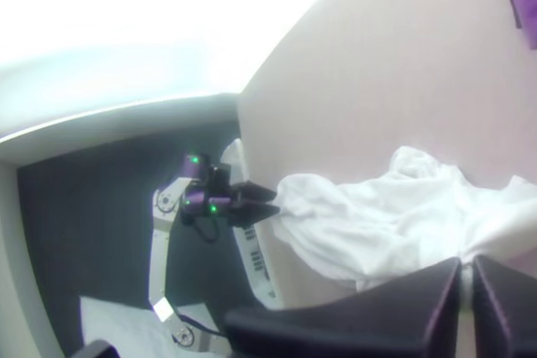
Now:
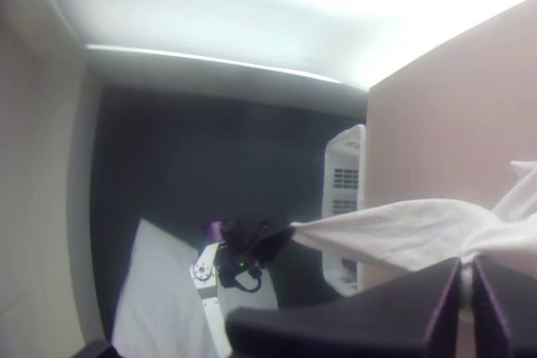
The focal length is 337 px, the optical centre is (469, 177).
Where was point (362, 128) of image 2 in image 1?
[238, 142]
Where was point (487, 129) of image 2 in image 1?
[331, 132]
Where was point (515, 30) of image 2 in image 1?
[339, 11]
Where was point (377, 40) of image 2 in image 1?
[233, 45]
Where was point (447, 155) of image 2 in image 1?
[305, 164]
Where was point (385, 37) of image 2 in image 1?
[240, 40]
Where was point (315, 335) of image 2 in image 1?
on the gripper
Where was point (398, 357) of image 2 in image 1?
on the gripper
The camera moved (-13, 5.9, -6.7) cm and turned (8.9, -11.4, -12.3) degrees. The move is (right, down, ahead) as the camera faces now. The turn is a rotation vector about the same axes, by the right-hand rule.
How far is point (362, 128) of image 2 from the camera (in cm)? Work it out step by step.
Match in image 1: (238, 142)
Lens distortion: too large to triangulate
Depth by eye ~ 98.2 cm
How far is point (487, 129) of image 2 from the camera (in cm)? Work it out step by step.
Match in image 1: (331, 132)
Lens distortion: too large to triangulate
Depth by eye ~ 57.8 cm
